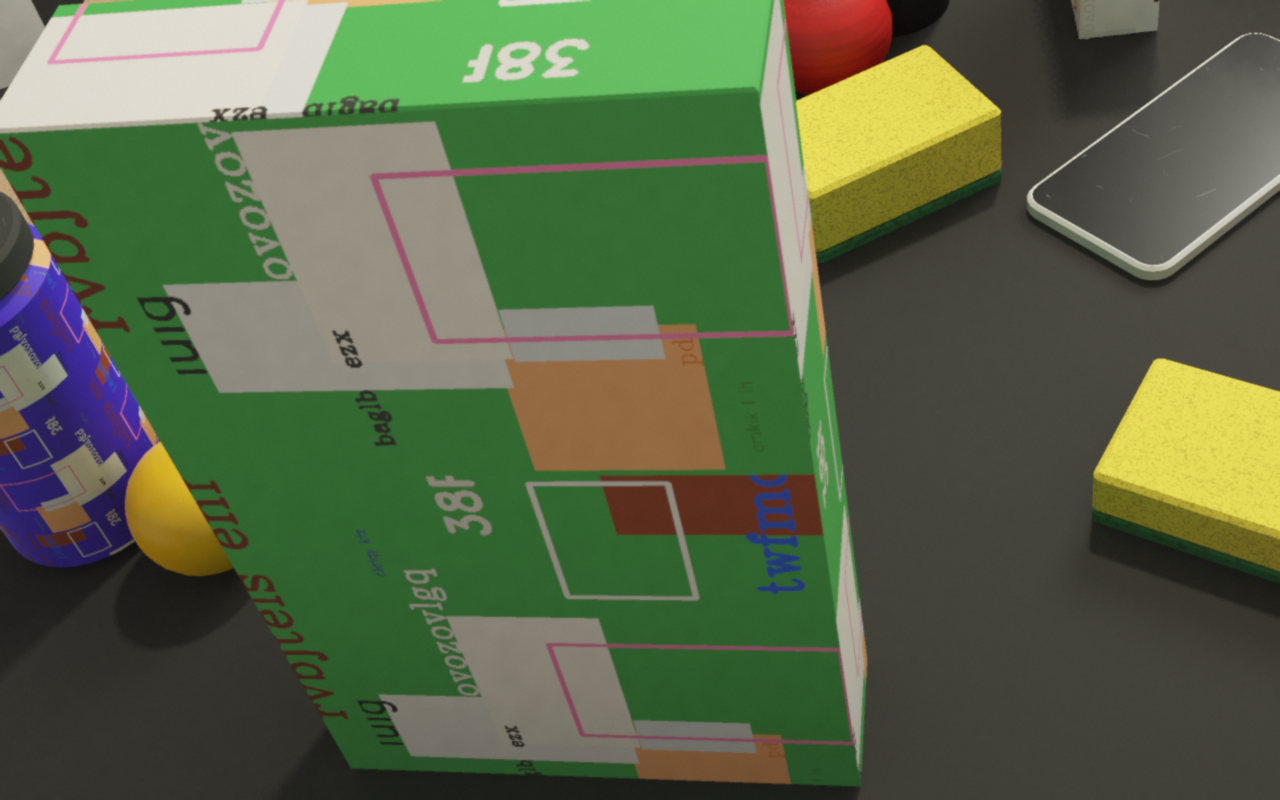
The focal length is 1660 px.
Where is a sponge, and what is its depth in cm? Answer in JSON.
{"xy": [894, 148], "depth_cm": 70.3}
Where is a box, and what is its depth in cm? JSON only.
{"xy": [479, 361], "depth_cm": 41.6}
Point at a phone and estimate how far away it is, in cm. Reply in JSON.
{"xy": [1175, 166], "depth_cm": 71.3}
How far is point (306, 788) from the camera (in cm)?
58.7
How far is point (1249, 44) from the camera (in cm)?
75.9
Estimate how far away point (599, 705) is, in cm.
53.4
